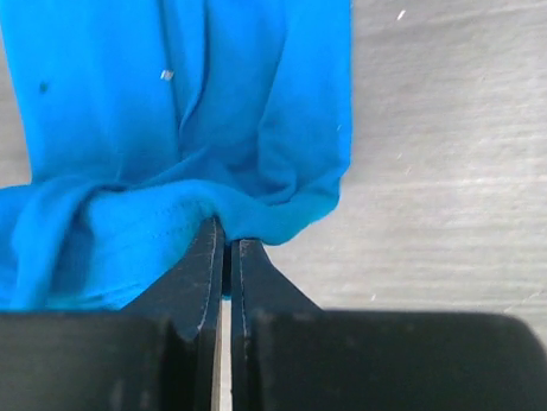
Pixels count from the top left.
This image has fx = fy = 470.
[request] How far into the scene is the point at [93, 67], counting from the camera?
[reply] 0.265 meters
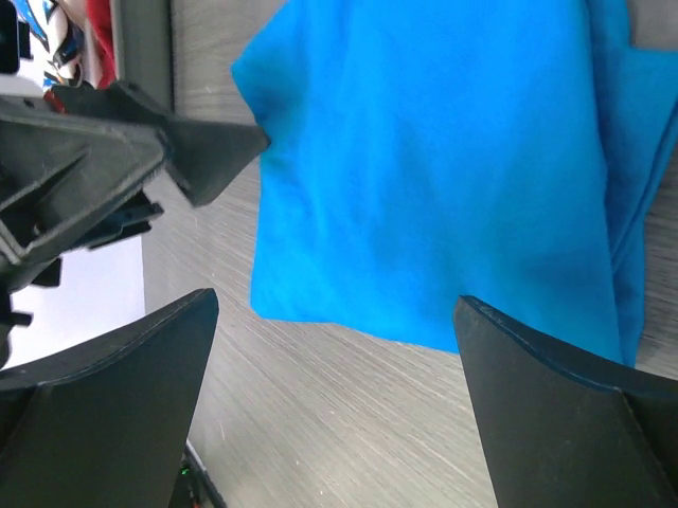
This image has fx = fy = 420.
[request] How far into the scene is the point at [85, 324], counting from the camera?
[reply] 0.715 meters
